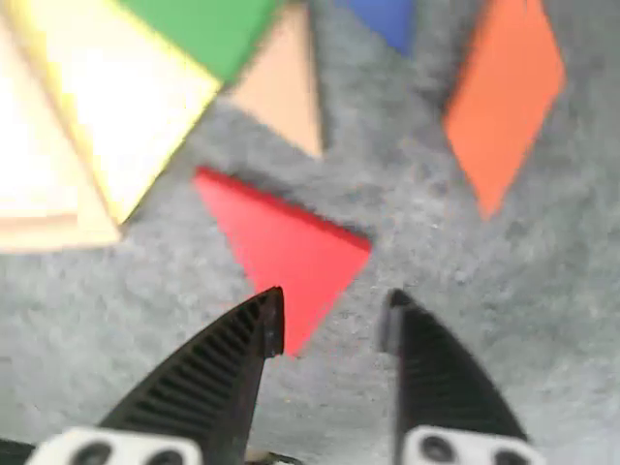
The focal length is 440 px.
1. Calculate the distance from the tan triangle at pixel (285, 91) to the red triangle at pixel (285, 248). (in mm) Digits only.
60
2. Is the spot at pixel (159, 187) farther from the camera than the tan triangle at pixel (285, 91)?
Yes.
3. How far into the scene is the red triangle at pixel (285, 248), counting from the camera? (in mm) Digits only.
165
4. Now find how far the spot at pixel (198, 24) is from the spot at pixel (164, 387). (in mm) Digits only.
93
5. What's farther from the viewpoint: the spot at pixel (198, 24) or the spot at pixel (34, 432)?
spot at pixel (34, 432)
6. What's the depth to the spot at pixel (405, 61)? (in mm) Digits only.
130
